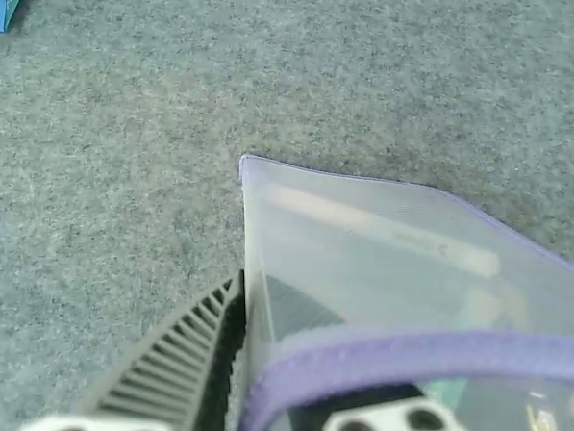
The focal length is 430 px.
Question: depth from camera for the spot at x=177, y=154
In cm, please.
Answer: 28.4 cm.

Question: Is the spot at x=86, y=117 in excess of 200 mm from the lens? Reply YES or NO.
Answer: YES.

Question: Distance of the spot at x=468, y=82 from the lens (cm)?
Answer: 30.7 cm.

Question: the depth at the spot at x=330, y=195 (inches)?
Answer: 10.5 in.

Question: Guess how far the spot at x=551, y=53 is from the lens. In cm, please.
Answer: 31.6 cm.

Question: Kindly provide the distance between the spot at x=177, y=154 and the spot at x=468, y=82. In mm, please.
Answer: 208 mm.

